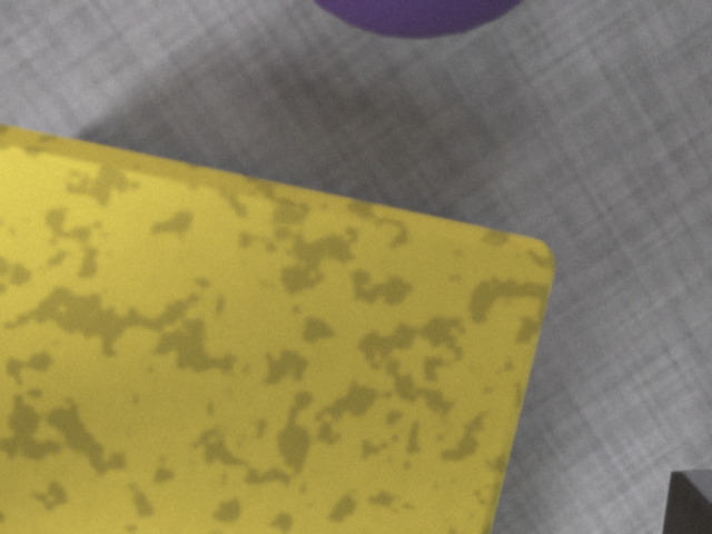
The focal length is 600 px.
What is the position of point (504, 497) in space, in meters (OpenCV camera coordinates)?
(0.024, 0.037, 0.095)

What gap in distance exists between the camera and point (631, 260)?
0.092 m

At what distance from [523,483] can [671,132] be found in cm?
5.9

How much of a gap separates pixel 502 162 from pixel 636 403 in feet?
0.144

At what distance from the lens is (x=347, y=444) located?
0.065m

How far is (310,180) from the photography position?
87 millimetres

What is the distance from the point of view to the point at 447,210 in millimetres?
89

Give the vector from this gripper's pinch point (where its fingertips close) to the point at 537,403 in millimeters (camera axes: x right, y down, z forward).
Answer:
(38, -14, 13)

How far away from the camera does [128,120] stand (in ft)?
0.274

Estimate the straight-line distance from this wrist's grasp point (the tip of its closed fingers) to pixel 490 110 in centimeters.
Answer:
6.5

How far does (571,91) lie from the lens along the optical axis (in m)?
0.088

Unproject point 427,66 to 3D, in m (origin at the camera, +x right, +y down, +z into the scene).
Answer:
(0.010, -0.029, 0.086)

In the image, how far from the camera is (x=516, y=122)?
0.289 ft

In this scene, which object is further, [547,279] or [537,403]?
[537,403]

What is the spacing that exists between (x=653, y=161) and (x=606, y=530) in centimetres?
5.9

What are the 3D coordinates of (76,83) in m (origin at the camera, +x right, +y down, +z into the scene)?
(-0.039, -0.025, 0.083)

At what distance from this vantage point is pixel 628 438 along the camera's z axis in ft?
0.313

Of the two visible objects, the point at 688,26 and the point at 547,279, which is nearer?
the point at 547,279

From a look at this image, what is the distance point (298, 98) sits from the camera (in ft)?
0.280

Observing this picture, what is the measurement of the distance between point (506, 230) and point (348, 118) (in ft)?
0.095

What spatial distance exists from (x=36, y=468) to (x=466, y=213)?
64 mm

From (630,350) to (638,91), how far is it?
0.040 m
